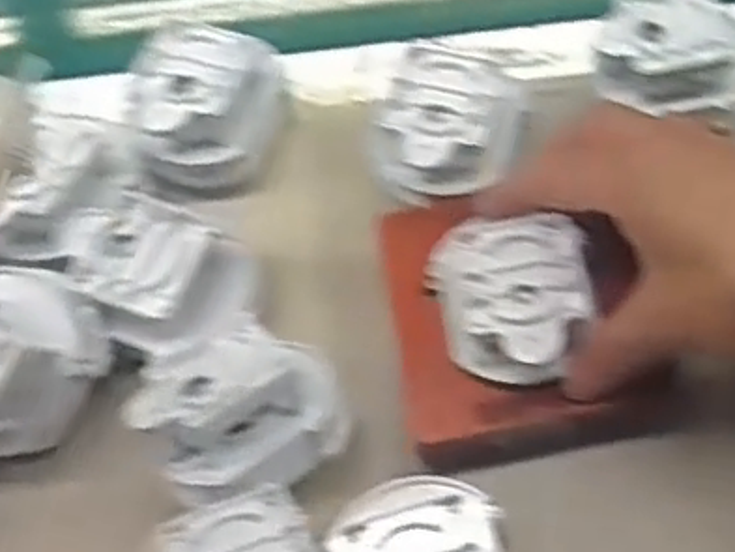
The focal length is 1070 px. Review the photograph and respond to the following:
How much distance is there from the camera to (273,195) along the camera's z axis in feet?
1.520

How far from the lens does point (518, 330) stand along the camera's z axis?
376 mm

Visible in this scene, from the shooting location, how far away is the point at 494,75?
436mm

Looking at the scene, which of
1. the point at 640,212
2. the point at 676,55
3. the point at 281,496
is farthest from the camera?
the point at 676,55

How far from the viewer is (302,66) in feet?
1.699

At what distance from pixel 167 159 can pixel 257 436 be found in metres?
0.134

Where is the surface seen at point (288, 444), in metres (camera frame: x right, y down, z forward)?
(-0.027, 0.059, 0.389)

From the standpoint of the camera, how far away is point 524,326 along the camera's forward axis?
37.7 cm

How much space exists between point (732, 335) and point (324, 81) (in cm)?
25.8

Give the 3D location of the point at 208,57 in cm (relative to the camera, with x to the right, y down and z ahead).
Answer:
(-6.5, -9.1, 45.9)

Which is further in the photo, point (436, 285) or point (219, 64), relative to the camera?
point (219, 64)

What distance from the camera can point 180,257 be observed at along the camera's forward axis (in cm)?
41.5

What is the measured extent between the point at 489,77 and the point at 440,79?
0.020 metres

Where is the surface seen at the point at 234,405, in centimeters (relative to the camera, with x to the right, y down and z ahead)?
(-4.5, 4.4, 38.1)

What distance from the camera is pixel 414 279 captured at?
418 mm

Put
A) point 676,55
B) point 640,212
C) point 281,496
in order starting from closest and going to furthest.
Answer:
point 640,212, point 281,496, point 676,55

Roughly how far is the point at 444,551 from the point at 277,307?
139 millimetres

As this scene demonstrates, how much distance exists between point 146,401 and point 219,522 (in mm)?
51

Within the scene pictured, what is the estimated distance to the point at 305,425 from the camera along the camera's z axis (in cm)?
39.1

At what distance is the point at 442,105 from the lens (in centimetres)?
43.5

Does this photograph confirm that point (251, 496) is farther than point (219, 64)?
No

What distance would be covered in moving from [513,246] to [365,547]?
11.8 centimetres

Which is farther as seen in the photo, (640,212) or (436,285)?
(436,285)
